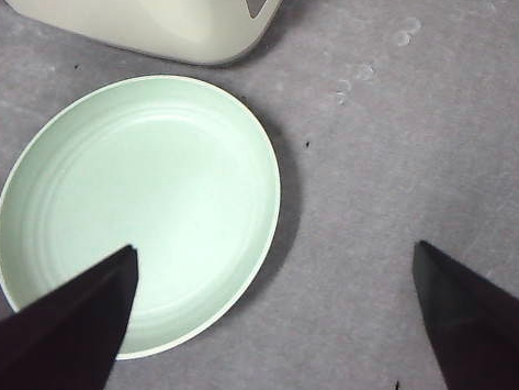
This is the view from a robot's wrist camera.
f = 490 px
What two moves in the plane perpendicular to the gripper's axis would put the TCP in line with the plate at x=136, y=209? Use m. left 0.101 m, down 0.105 m
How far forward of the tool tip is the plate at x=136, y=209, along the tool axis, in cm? 21.3 cm
